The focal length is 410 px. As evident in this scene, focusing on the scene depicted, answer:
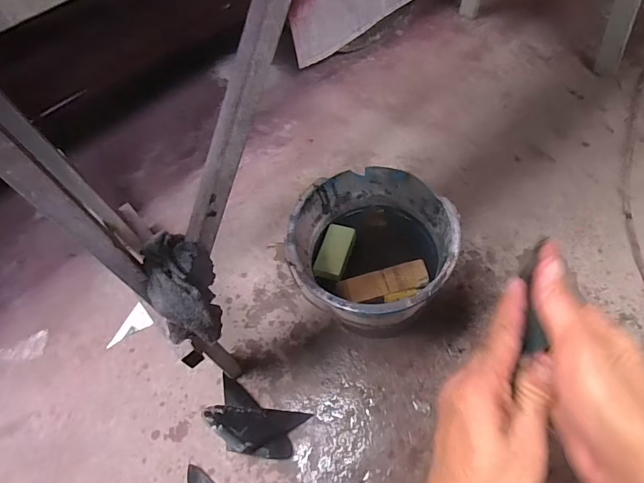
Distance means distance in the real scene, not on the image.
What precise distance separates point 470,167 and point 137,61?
0.968 meters

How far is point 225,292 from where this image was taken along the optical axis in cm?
86.1

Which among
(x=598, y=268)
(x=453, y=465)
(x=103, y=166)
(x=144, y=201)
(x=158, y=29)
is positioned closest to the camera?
(x=453, y=465)

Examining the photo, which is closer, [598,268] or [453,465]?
[453,465]

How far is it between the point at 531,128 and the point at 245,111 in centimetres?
84.6

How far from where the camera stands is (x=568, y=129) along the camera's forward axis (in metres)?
0.975

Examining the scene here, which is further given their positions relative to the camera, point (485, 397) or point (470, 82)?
point (470, 82)

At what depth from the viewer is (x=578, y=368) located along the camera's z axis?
221 mm

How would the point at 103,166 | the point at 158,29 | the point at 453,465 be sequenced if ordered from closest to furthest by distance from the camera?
the point at 453,465 < the point at 103,166 < the point at 158,29

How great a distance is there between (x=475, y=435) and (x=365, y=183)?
53.3 cm

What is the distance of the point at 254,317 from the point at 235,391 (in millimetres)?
150

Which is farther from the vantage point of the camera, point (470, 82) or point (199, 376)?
point (470, 82)

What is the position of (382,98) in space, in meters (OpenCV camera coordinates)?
(0.168, -0.401, 1.142)

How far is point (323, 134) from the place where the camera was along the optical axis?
3.610ft

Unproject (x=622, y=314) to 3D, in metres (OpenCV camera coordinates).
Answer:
(0.553, 0.135, 0.726)

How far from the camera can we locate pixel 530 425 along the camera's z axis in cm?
26.3

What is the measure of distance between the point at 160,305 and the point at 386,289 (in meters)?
0.360

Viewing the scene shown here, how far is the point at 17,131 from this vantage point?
54.8 cm

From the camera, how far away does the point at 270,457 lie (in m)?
0.677

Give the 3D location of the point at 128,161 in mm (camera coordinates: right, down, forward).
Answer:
(-495, -205, 1067)

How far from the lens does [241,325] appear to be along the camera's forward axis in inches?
32.37

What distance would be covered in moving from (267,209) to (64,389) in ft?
1.821

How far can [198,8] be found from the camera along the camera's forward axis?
1.260 meters
